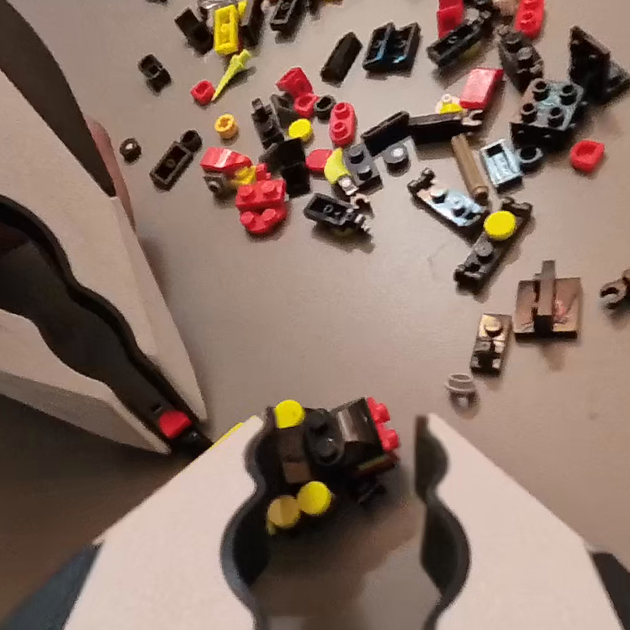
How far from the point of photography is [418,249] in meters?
0.198

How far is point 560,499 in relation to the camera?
0.142 metres

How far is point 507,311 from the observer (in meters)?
0.176

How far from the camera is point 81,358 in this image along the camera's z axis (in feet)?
0.743

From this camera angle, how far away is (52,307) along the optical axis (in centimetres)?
24.4

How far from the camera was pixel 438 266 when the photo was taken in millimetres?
192

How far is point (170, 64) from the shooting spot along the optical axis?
29.1 cm

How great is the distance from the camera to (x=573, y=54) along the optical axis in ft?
0.664
